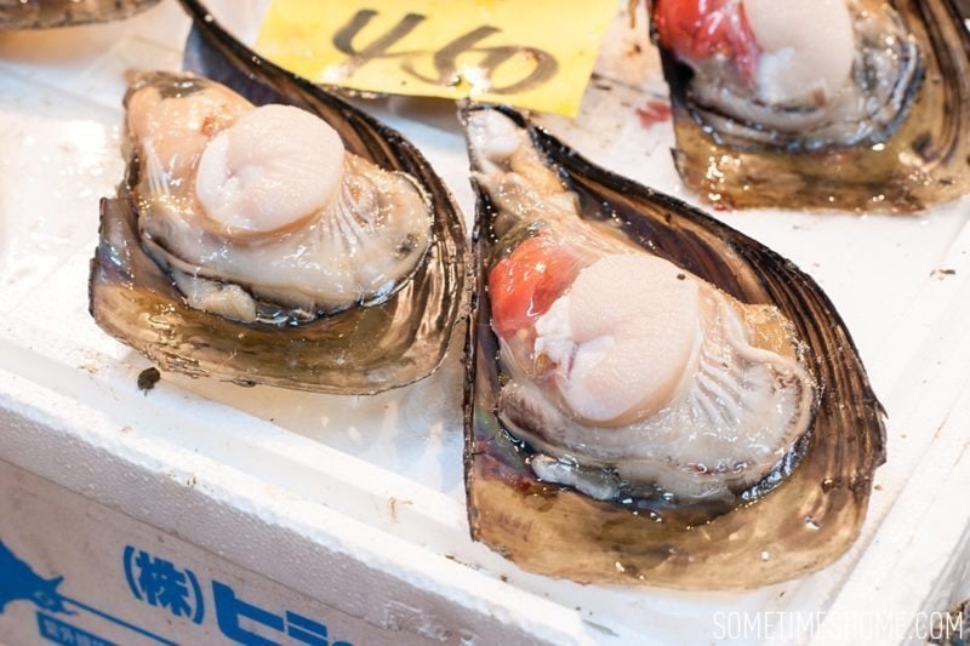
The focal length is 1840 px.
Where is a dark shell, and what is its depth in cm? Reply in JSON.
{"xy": [657, 526], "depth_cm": 57.5}
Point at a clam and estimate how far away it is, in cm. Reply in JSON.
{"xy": [651, 382], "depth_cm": 57.0}
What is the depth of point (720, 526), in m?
0.57
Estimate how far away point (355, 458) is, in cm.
60.7
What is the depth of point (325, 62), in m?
0.74
